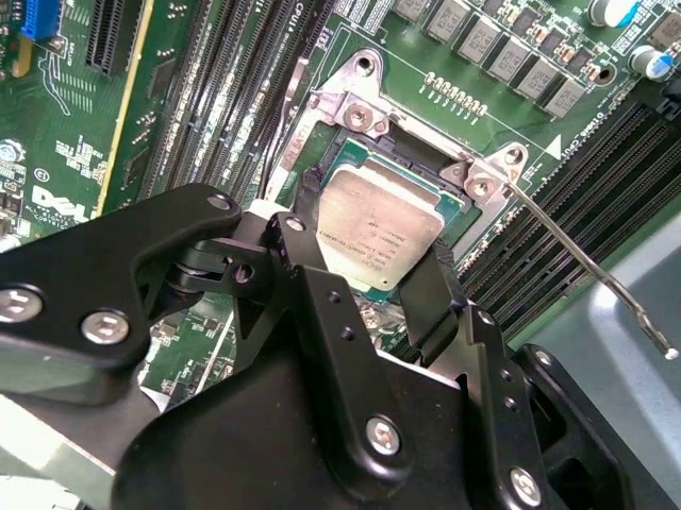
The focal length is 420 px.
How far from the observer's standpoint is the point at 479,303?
171 mm

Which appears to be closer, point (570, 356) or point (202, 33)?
point (202, 33)

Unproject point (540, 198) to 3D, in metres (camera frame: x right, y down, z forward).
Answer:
(0.069, -0.019, 0.144)

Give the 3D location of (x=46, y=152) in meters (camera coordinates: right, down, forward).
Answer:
(-0.101, -0.035, 0.144)

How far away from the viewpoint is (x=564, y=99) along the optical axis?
4.70 inches

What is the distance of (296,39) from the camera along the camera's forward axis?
119 mm

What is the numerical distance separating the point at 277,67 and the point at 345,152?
3.2 centimetres

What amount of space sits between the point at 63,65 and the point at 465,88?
0.402ft

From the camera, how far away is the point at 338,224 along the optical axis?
145mm

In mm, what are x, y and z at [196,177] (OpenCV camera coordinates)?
(-49, -26, 144)

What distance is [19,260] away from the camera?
0.213 ft

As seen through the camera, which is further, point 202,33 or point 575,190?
point 575,190

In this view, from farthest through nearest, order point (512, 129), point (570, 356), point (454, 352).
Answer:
point (570, 356), point (512, 129), point (454, 352)

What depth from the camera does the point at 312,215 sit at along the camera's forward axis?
0.401 ft

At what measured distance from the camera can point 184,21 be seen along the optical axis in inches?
4.35

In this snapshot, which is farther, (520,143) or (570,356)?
(570,356)

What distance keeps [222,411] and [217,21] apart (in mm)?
105

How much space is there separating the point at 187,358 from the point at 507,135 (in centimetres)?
17.0

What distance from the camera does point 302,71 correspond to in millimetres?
124

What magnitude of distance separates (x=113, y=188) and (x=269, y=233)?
48mm

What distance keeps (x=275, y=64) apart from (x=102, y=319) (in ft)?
0.30

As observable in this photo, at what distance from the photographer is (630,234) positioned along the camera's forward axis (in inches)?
5.84

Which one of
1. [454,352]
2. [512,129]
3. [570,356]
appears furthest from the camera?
[570,356]
